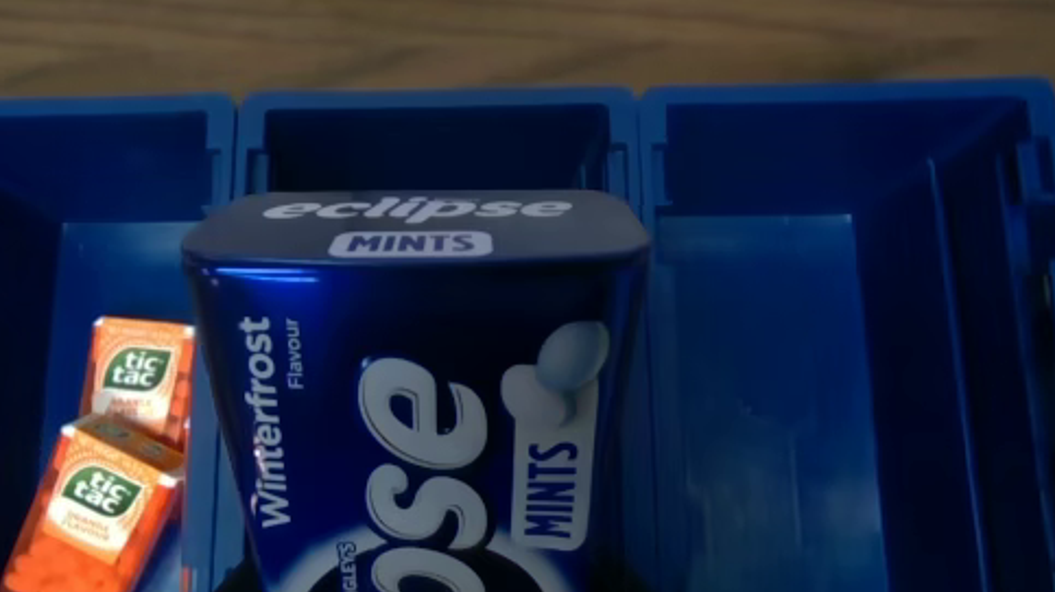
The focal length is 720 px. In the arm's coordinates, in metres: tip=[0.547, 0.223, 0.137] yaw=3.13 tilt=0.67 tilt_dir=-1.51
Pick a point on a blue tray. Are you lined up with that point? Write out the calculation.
Blue tray: pixel (1045, 365)
Spot straight below the gripper: (452, 545)
Error right in the picture ~ 0.134 m
Error up in the picture ~ 0.037 m
Picture right, in the arm's axes = (cos(yaw), sin(yaw)) = (cos(3.13), sin(3.13)) = (-1.000, 0.012)
Picture up, in the arm's axes = (-sin(yaw), cos(yaw)) = (-0.012, -1.000)
Move = error right * picture right + error up * picture up = 0.134 * (-1.000, 0.012) + 0.037 * (-0.012, -1.000) = (-0.134, -0.035) m
Target = tip + move = (0.547, 0.223) + (-0.134, -0.035) = (0.413, 0.188) m
Distance to move = sqrt((-0.134)**2 + (-0.035)**2) = 0.138 m
Lined up (within 0.02 m)? 0.138 >= 0.02, so no
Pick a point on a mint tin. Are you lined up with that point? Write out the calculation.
Mint tin: pixel (422, 475)
Spot straight below the gripper: (452, 545)
Error right in the picture ~ -0.001 m
Error up in the picture ~ 0.010 m
Picture right, in the arm's axes = (cos(yaw), sin(yaw)) = (cos(3.13), sin(3.13)) = (-1.000, 0.012)
Picture up, in the arm's axes = (-sin(yaw), cos(yaw)) = (-0.012, -1.000)
Move = error right * picture right + error up * picture up = -0.001 * (-1.000, 0.012) + 0.010 * (-0.012, -1.000) = (0.001, -0.010) m
Target = tip + move = (0.547, 0.223) + (0.001, -0.010) = (0.548, 0.213) m
Distance to move = sqrt(0.001**2 + (-0.010)**2) = 0.010 m
Lined up (within 0.02 m)? 0.010 < 0.02, so yes
